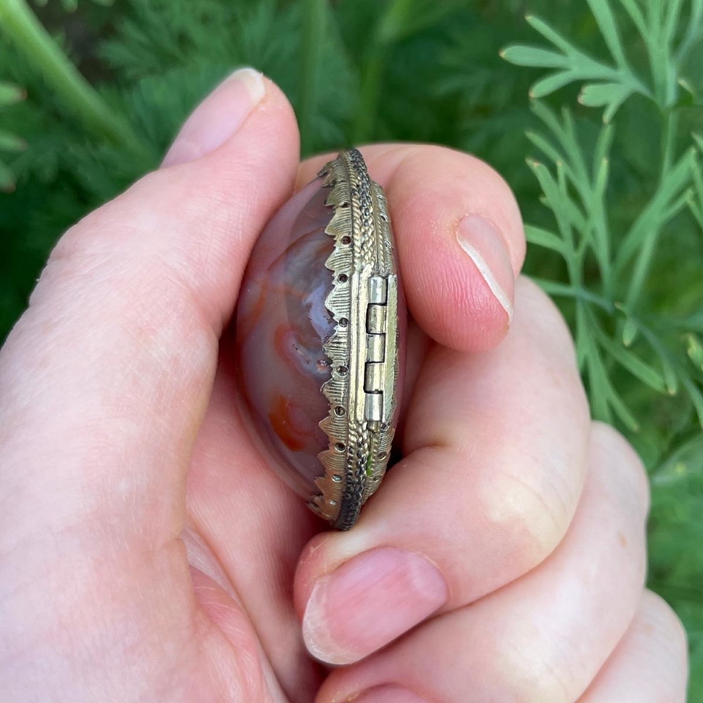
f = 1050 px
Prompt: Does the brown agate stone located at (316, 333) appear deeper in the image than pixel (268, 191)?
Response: no

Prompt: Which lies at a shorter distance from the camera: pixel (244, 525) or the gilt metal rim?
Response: the gilt metal rim

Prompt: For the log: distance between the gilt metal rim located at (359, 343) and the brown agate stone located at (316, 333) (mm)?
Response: 5 millimeters

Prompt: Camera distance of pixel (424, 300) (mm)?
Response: 139 millimeters

